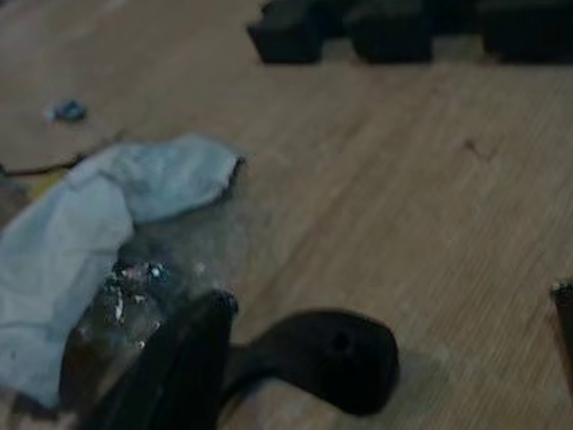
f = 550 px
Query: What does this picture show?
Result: A dim, blurry close view of a tabletop with a crumpled pale tissue or cloth, something clear and shiny beside it, a dark gripper at the bottom edge, and dark blocky shapes at the top.
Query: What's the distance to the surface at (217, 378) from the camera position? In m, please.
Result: Around 0.099 meters.
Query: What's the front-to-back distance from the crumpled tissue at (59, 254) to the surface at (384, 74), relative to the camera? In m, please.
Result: Around 0.059 meters.
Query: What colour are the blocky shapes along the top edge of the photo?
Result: They are black or very dark.
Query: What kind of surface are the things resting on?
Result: They are on a brown surface with a wood-grain look.
